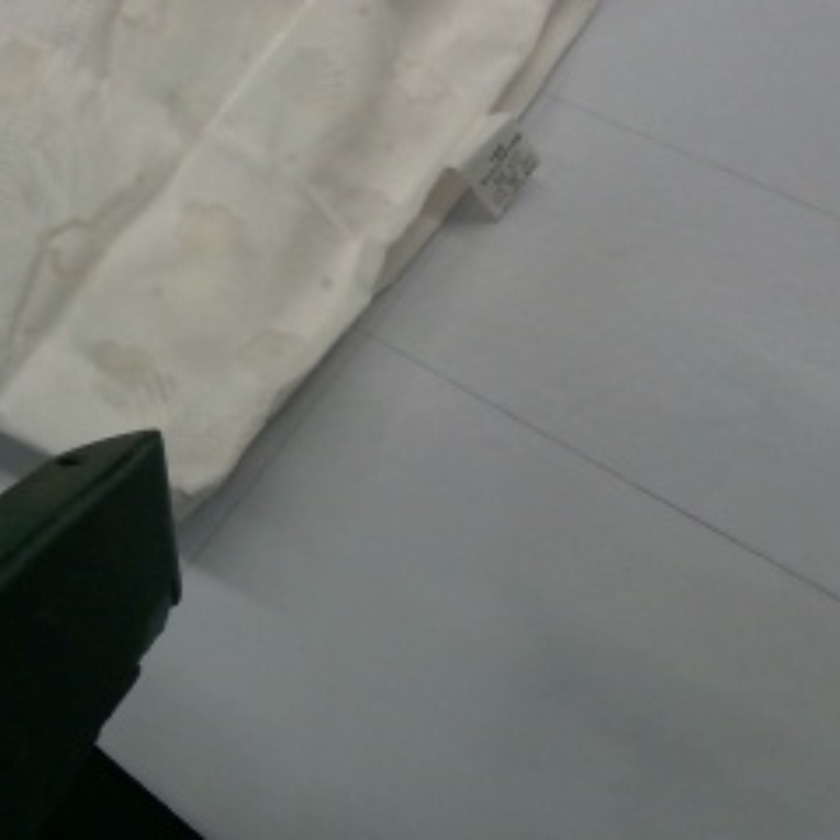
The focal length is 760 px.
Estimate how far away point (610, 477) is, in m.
0.173
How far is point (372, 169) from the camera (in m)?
0.197
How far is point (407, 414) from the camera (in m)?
0.182
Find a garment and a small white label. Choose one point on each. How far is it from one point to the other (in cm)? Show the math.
Garment: pixel (145, 166), depth: about 18.0 cm
Small white label: pixel (498, 166), depth: about 19.7 cm
Gap across the image: about 8.5 cm
Depth gap = 19.7 - 18.0 = 1.7 cm
Straight-line distance = sqrt(gap across the image^2 + depth gap^2) = sqrt(8.5^2 + 1.7^2) = 8.7 cm
